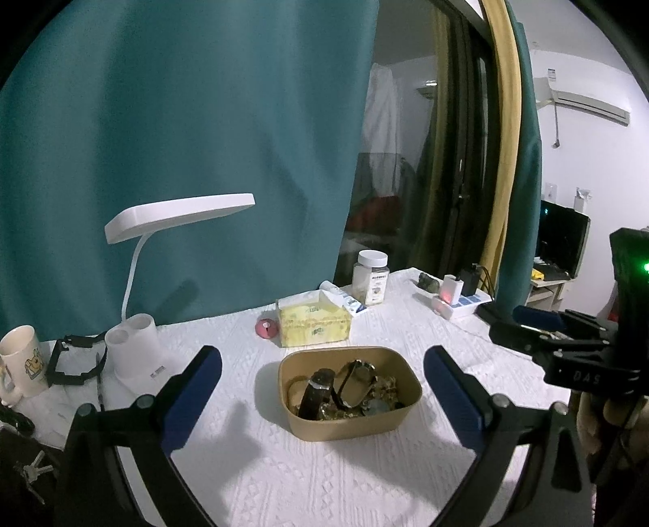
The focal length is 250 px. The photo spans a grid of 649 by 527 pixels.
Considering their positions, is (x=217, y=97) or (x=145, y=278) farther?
(x=145, y=278)

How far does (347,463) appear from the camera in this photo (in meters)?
0.219

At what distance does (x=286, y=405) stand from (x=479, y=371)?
0.327 meters

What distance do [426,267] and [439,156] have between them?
62.0 centimetres

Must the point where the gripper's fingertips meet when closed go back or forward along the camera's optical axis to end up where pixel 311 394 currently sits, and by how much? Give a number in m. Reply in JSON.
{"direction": "forward", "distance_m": 0.113}

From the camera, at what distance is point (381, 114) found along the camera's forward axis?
1.239 metres

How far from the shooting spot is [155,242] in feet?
1.111

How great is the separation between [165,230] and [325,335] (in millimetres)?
320

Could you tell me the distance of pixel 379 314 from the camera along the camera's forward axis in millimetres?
526

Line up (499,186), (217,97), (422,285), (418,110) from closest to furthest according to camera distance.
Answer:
(217,97)
(422,285)
(499,186)
(418,110)

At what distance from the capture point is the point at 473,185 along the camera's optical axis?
0.975m

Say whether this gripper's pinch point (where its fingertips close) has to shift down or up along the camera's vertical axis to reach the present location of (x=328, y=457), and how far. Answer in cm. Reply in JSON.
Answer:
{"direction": "down", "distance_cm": 16.8}

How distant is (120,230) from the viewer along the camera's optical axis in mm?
109

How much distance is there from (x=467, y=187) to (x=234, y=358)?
116.0 cm

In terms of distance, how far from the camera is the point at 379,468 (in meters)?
0.211

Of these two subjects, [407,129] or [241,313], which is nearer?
[241,313]

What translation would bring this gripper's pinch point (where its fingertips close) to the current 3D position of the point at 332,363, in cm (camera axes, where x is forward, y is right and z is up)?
(20.1, 1.5, -8.5)

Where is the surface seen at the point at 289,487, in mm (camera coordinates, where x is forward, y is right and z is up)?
(186, -34, -216)

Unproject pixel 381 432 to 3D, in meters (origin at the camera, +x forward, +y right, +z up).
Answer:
(0.257, 0.074, -0.191)

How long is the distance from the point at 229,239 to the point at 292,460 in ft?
1.137

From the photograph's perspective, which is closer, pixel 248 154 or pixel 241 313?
pixel 248 154

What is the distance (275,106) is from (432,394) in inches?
19.77

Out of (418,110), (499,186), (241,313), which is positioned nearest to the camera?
(241,313)

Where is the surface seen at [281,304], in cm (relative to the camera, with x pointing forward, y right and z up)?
(40.6, -6.7, -4.6)

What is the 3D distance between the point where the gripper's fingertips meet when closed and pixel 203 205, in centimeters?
13.2

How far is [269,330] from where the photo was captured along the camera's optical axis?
43.4 cm

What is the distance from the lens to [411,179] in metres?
1.351
